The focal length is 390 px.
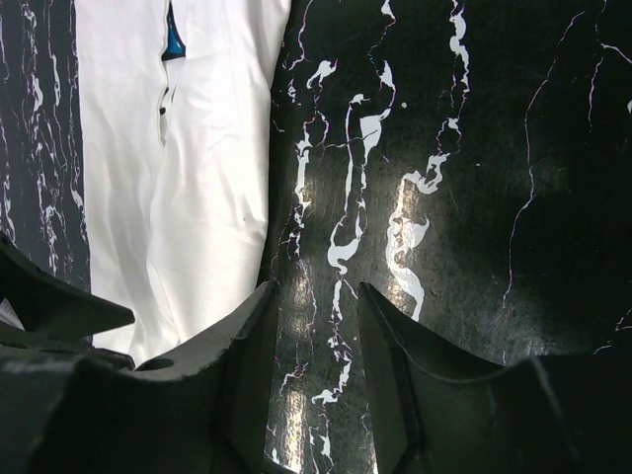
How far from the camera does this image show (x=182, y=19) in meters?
0.283

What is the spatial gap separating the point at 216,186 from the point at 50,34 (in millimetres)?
313

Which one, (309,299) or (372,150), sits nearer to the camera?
(372,150)

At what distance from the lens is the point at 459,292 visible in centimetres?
20.1

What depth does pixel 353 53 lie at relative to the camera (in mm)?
216

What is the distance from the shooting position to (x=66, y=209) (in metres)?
0.448

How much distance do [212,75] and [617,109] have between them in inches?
9.18

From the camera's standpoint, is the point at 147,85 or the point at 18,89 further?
the point at 18,89

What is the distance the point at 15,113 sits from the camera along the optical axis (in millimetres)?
490

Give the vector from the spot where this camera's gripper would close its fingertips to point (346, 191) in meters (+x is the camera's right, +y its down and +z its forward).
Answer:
(0.017, -0.049, 0.082)

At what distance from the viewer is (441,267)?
20.5 cm

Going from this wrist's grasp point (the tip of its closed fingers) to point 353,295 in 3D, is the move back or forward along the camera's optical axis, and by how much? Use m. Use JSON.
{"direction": "forward", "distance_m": 0.090}

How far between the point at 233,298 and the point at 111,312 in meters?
0.126

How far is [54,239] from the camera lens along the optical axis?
1.574 feet

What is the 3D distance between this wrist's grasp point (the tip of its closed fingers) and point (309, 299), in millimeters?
112

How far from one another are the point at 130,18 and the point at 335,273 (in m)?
0.275

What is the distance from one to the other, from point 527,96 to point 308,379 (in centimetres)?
21.5

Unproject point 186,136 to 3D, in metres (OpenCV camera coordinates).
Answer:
(-0.099, -0.077, 0.286)

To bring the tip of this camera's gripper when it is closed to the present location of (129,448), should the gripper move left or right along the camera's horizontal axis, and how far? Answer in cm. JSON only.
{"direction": "left", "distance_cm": 2.0}

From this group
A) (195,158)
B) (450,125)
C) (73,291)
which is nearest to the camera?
(450,125)

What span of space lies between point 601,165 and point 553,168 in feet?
0.057

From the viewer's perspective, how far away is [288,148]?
0.251 m

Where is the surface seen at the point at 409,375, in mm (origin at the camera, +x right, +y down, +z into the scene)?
(16, 24, 69)

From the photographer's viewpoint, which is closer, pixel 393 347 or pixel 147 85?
pixel 393 347

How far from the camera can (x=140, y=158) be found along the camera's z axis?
33.9 cm

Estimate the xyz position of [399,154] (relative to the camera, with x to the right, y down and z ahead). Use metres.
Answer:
(0.043, -0.047, 0.209)

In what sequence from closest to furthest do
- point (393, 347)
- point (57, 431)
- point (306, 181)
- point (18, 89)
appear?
1. point (57, 431)
2. point (393, 347)
3. point (306, 181)
4. point (18, 89)
